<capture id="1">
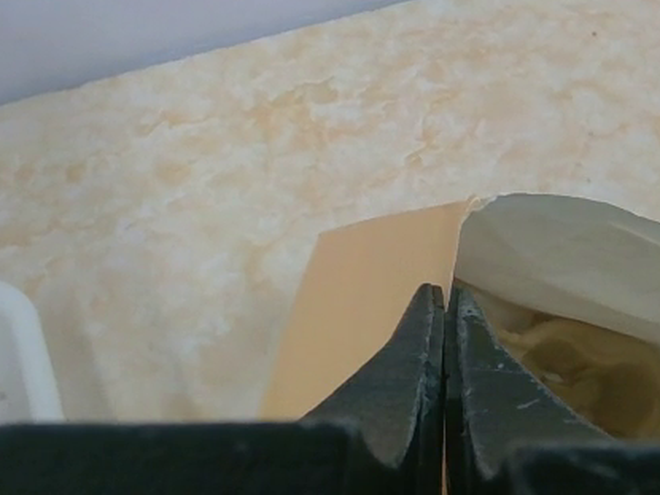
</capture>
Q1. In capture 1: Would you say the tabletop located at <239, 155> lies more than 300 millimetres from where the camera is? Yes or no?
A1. yes

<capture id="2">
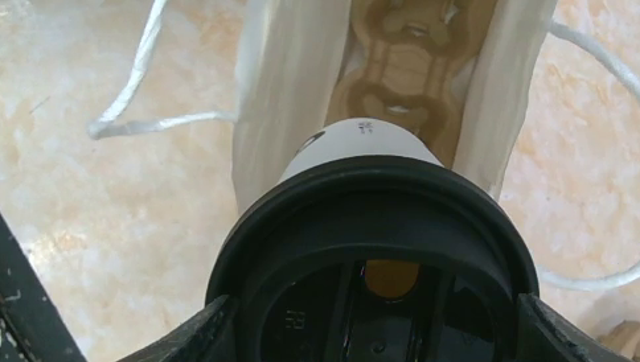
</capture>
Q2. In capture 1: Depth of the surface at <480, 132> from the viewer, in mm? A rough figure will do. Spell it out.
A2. five hundred fifty-six millimetres

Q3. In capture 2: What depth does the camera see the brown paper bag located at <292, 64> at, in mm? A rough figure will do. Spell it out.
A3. two hundred forty-one millimetres

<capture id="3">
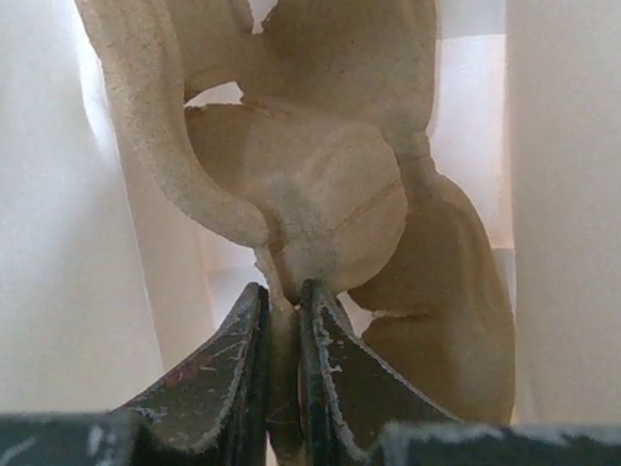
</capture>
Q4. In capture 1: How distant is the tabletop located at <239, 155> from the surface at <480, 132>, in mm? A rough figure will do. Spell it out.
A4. one hundred ninety-six millimetres

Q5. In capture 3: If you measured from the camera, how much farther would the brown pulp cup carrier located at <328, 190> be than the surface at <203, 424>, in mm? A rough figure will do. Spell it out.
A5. seventy millimetres

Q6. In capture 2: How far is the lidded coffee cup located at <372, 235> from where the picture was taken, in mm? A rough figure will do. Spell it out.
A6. one hundred twenty-six millimetres

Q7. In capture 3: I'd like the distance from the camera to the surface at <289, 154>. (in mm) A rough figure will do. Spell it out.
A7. one hundred forty-four millimetres

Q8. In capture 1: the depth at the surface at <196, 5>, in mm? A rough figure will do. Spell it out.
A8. five hundred eighty-nine millimetres

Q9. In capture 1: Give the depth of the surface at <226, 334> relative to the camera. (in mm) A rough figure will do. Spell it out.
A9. four hundred eighty-nine millimetres

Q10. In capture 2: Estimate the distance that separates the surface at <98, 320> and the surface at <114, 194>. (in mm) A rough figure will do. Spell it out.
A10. one hundred millimetres

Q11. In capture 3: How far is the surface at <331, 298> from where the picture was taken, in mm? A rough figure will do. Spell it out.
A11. one hundred thirty-five millimetres

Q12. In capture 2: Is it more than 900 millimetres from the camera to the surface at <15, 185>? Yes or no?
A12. no

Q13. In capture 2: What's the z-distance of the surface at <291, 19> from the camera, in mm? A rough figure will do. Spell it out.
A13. two hundred thirty-two millimetres

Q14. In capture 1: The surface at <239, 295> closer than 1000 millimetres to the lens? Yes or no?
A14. yes

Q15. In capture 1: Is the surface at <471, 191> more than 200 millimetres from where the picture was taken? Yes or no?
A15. yes

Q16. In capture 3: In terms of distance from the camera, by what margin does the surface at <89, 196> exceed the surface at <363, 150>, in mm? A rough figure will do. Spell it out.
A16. seventy-six millimetres

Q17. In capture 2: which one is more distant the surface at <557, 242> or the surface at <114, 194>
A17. the surface at <557, 242>

